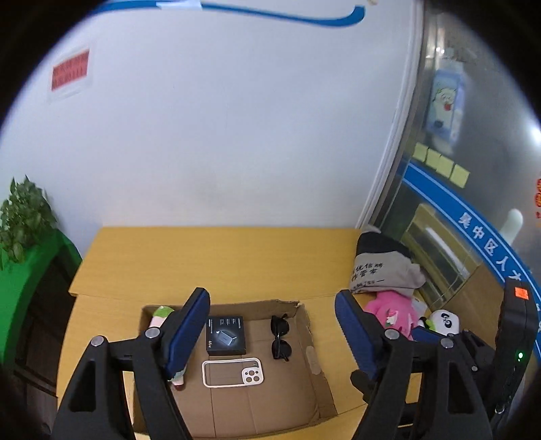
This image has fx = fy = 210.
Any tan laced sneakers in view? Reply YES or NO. NO
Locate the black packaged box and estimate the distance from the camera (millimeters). column 226, row 335, 462mm
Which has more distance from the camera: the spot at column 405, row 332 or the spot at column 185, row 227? the spot at column 185, row 227
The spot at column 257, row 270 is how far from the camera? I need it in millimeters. 718mm
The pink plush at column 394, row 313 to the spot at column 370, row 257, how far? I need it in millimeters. 279mm
